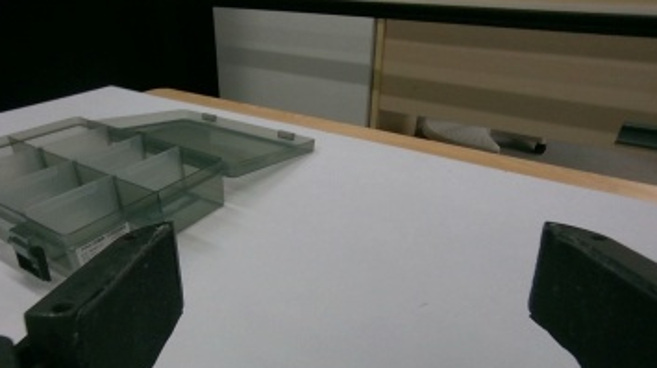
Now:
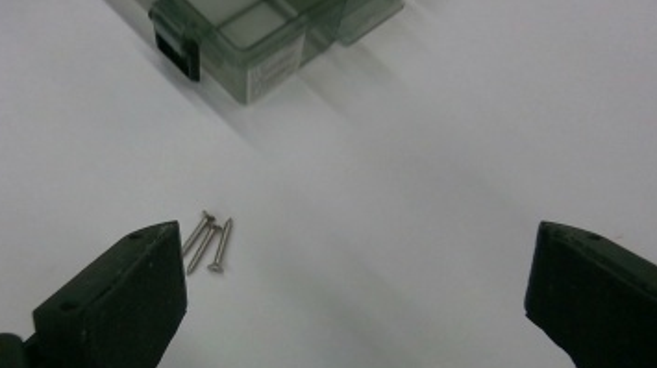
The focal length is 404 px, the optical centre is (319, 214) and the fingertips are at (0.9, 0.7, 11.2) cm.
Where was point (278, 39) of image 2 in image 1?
[102, 228]
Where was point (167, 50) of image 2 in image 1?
[24, 264]
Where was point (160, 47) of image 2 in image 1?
[20, 264]
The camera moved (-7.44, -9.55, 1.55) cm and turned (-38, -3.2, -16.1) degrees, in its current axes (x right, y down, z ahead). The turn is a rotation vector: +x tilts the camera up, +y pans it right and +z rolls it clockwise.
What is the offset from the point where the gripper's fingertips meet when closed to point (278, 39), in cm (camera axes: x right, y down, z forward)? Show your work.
Same point in image 1: (102, 228)
Lens distortion: small
With the camera's turn undone = (102, 228) rotated by (38, 3.2, 16.1) degrees = (122, -155)
Disparity in y = -155 - 39 = -194 px
Pixels from centre = -155 - 214 = -369 px
Depth = (focal length · move down - pixels from centre · move ahead) / disparity = (404 · (-9.55) - (-369) · 1.55) / (-194) = (-3858.2 - (-571.95)) / (-194) = -3286.25 / (-194) = 16.9 cm
Right of the camera = (x - centre x) · depth / focal length = (278 - 319) · 16.9 / 404 = -1.7 cm
Down from the camera = (y - centre y) · depth / focal length = (39 - 214) · 16.9 / 404 = -7.3 cm
Offset = (right, down, depth) - fingertips = (-1.7, -7.3, 16.9) - (0.9, 0.7, 11.2) = (-2.6, -8.0, 5.7) cm
Between the fingers? no
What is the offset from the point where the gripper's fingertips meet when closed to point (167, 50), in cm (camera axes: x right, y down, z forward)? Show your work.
Same point in image 1: (24, 264)
Lens distortion: small
With the camera's turn undone = (24, 264) rotated by (38, 3.2, 16.1) degrees = (34, -128)
Disparity in y = -128 - 50 = -178 px
Pixels from centre = -128 - 214 = -342 px
Depth = (focal length · move down - pixels from centre · move ahead) / disparity = (404 · (-9.55) - (-342) · 1.55) / (-178) = (-3858.2 - (-530.1)) / (-178) = -3328.1 / (-178) = 18.7 cm
Right of the camera = (x - centre x) · depth / focal length = (167 - 319) · 18.7 / 404 = -7.0 cm
Down from the camera = (y - centre y) · depth / focal length = (50 - 214) · 18.7 / 404 = -7.6 cm
Offset = (right, down, depth) - fingertips = (-7.0, -7.6, 18.7) - (0.9, 0.7, 11.2) = (-7.9, -8.3, 7.5) cm
Between the fingers? no
